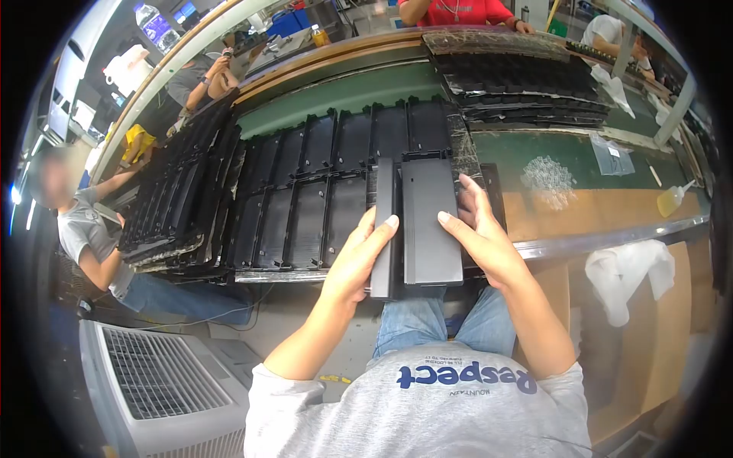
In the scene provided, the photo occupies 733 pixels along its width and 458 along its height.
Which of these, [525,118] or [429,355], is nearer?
[429,355]

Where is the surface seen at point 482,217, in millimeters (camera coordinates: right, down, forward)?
(124, -21, 241)

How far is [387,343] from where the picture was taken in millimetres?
535

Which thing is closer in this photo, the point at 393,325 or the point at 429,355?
the point at 429,355

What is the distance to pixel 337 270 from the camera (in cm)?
24.0

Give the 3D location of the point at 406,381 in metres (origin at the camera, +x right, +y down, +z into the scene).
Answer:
(0.040, 0.163, 0.226)

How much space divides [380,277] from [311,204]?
23.5cm

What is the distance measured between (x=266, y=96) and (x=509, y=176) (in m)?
0.89

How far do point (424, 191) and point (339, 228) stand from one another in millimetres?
156

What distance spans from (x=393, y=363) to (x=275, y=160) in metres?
0.46

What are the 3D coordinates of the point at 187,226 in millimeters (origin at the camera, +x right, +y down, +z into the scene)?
(-315, -16, 310)

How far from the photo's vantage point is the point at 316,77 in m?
0.69

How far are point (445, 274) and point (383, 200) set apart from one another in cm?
10.8

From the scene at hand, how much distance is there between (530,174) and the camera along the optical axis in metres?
0.40

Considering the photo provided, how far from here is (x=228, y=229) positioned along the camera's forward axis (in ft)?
1.39

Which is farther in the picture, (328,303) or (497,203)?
(497,203)

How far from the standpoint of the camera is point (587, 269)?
0.33m

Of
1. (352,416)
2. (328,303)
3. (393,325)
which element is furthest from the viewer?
(393,325)

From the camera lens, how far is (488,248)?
221 millimetres

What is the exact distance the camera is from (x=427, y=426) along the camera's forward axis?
0.523 feet

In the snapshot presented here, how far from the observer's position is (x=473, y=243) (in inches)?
8.89

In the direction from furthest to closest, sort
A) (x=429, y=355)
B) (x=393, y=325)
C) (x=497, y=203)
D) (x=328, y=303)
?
1. (x=393, y=325)
2. (x=497, y=203)
3. (x=429, y=355)
4. (x=328, y=303)

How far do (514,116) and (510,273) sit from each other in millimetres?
371
